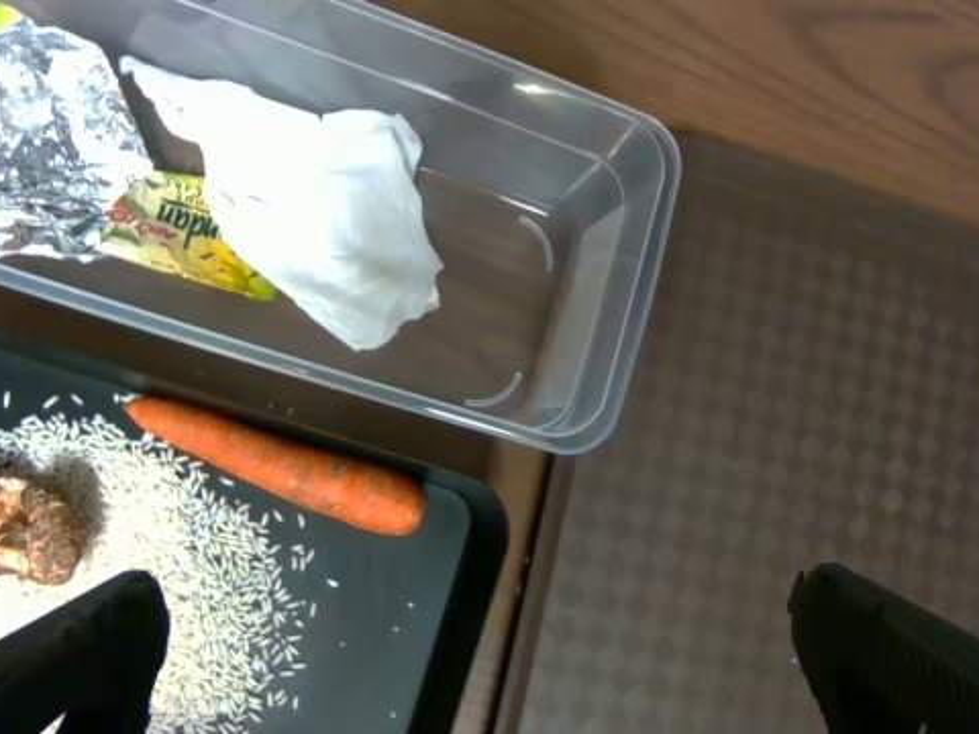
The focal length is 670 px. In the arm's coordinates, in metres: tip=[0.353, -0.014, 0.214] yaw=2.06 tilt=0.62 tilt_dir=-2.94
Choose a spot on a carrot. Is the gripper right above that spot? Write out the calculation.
Carrot: at (351, 490)
Where the gripper would land: (388, 504)
Offset right in the image ≈ -0.015 m
Offset up in the image ≈ 0.006 m
Image right, in the arm's axes = (cos(yaw), sin(yaw)) = (cos(2.06), sin(2.06)) = (-0.470, 0.883)
Image up, in the arm's axes = (-sin(yaw), cos(yaw)) = (-0.883, -0.470)
Move = offset right × image right + offset up × image up = -0.015 × (-0.470, 0.883) + 0.006 × (-0.883, -0.470) = (0.002, -0.016) m
New position = tip + move = (0.353, -0.014) + (0.002, -0.016) = (0.355, -0.030) m
Distance to move = √(0.002² + (-0.016)²) = 0.016 m
Lined up (within 0.02 m)? 0.016 < 0.02, so yes
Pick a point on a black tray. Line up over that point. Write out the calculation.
Black tray: at (429, 569)
Where the gripper would land: (388, 504)
Offset right in the image ≈ 0.022 m
Offset up in the image ≈ -0.032 m
Image right, in the arm's axes = (cos(yaw), sin(yaw)) = (cos(2.06), sin(2.06)) = (-0.470, 0.883)
Image up, in the arm's axes = (-sin(yaw), cos(yaw)) = (-0.883, -0.470)
Move = offset right × image right + offset up × image up = 0.022 × (-0.470, 0.883) + (-0.032) × (-0.883, -0.470) = (0.018, 0.034) m
New position = tip + move = (0.353, -0.014) + (0.018, 0.034) = (0.371, 0.020) m
Distance to move = √(0.018² + 0.034²) = 0.038 m
Lined up to begin with (within 0.02 m)? 0.038 ≥ 0.02, so no
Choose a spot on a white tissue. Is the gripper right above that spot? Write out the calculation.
White tissue: at (317, 204)
Where the gripper would land: (388, 504)
Offset right in the image ≈ -0.035 m
Offset up in the image ≈ 0.130 m
Image right, in the arm's axes = (cos(yaw), sin(yaw)) = (cos(2.06), sin(2.06)) = (-0.470, 0.883)
Image up, in the arm's axes = (-sin(yaw), cos(yaw)) = (-0.883, -0.470)
Move = offset right × image right + offset up × image up = -0.035 × (-0.470, 0.883) + 0.130 × (-0.883, -0.470) = (-0.098, -0.092) m
New position = tip + move = (0.353, -0.014) + (-0.098, -0.092) = (0.255, -0.106) m
Distance to move = √((-0.098)² + (-0.092)²) = 0.134 m
Lined up (within 0.02 m)? 0.134 ≥ 0.02, so no
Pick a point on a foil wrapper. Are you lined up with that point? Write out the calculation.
Foil wrapper: at (62, 162)
Where the gripper would land: (388, 504)
Offset right in the image ≈ -0.143 m
Offset up in the image ≈ 0.144 m
Image right, in the arm's axes = (cos(yaw), sin(yaw)) = (cos(2.06), sin(2.06)) = (-0.470, 0.883)
Image up, in the arm's axes = (-sin(yaw), cos(yaw)) = (-0.883, -0.470)
Move = offset right × image right + offset up × image up = -0.143 × (-0.470, 0.883) + 0.144 × (-0.883, -0.470) = (-0.060, -0.194) m
New position = tip + move = (0.353, -0.014) + (-0.060, -0.194) = (0.293, -0.208) m
Distance to move = √((-0.060)² + (-0.194)²) = 0.203 m
Lined up (within 0.02 m)? 0.203 ≥ 0.02, so no
